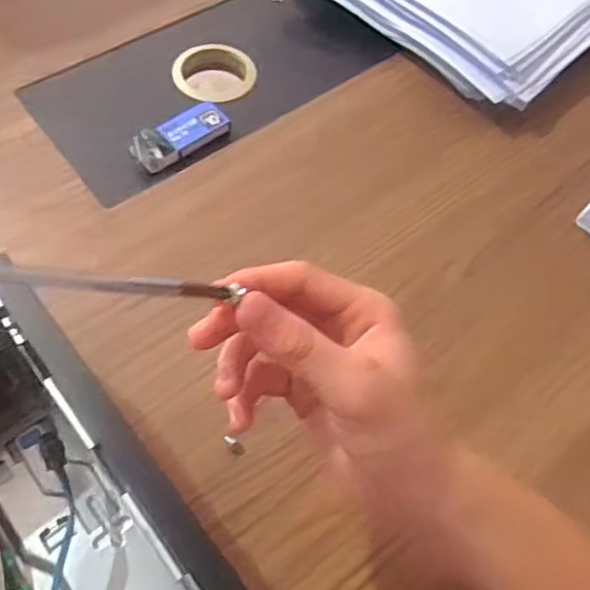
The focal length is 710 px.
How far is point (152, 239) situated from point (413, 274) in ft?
0.61

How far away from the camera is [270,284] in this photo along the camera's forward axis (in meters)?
0.31

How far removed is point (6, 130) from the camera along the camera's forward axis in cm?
54.0

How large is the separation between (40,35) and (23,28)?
21 mm

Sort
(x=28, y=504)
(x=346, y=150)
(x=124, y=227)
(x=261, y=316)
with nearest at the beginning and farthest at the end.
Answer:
(x=261, y=316)
(x=28, y=504)
(x=124, y=227)
(x=346, y=150)

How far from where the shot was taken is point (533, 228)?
0.53 meters

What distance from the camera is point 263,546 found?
0.41 meters

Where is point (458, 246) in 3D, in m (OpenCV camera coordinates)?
(0.120, -0.037, 0.521)

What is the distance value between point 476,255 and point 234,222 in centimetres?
17.7

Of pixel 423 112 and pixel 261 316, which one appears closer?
pixel 261 316

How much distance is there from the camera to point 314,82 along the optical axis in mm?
615

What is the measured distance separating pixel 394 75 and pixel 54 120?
0.970 feet

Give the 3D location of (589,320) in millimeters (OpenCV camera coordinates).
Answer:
(203, 16, 499)

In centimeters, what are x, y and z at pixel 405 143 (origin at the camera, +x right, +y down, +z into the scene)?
(8.9, -12.3, 56.1)

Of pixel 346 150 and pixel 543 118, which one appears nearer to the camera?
pixel 346 150

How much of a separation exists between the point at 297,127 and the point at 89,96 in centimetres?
17.3

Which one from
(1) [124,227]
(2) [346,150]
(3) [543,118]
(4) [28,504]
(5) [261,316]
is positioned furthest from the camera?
(3) [543,118]

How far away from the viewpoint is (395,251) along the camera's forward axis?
0.51 meters

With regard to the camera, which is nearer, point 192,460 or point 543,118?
point 192,460

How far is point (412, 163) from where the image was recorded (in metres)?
0.56

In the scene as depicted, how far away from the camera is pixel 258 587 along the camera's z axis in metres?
0.39

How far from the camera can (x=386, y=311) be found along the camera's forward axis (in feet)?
1.06

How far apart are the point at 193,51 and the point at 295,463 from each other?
1.186 ft
